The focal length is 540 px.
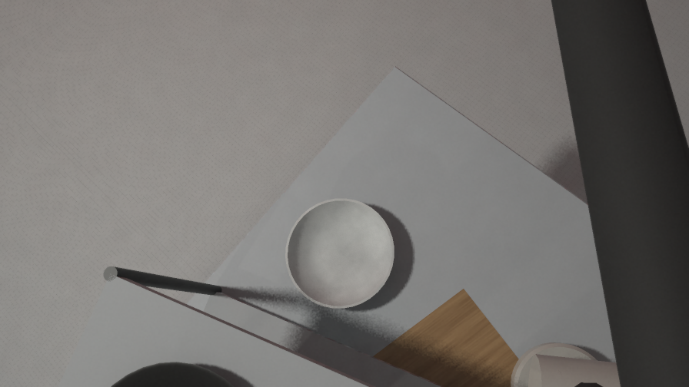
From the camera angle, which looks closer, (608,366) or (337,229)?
(608,366)

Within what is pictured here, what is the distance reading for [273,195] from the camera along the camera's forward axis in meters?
1.390

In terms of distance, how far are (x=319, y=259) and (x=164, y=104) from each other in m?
0.985

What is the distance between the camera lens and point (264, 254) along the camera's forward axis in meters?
0.732

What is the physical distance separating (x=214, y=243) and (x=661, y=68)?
1.187 metres

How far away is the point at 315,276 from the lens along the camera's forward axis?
27.73 inches

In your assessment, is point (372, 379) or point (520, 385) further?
point (372, 379)

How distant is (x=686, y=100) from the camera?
1275 millimetres

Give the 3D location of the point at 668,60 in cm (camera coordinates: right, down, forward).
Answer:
(78.7, -32.4, 130.5)

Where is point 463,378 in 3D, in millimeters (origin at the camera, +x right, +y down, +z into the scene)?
(144, 226, 653)

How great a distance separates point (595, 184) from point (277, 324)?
464mm

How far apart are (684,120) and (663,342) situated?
3.961 feet

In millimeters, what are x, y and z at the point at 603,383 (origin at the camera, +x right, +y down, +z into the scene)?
(239, 176, 496)

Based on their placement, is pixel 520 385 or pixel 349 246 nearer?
pixel 520 385

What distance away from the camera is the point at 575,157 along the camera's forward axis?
1.287 meters

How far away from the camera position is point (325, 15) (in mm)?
1491

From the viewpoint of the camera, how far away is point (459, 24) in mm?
1418

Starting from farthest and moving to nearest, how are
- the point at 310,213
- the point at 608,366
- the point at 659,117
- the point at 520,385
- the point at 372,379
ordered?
the point at 310,213 > the point at 372,379 > the point at 520,385 > the point at 608,366 > the point at 659,117

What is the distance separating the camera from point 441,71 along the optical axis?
139.5 cm

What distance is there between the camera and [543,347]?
617mm

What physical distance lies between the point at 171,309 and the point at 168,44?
1.257 metres

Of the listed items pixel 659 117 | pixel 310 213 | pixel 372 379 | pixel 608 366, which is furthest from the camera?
pixel 310 213

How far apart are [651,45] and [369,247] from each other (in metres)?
0.425
